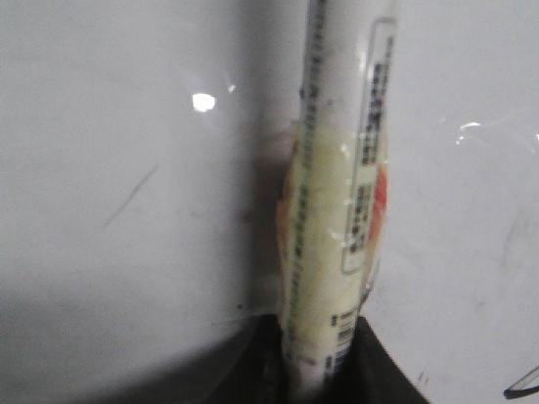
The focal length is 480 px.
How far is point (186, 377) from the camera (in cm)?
11.1
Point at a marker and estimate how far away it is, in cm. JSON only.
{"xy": [337, 195], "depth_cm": 7.7}
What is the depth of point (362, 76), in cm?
7.2
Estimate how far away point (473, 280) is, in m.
0.123
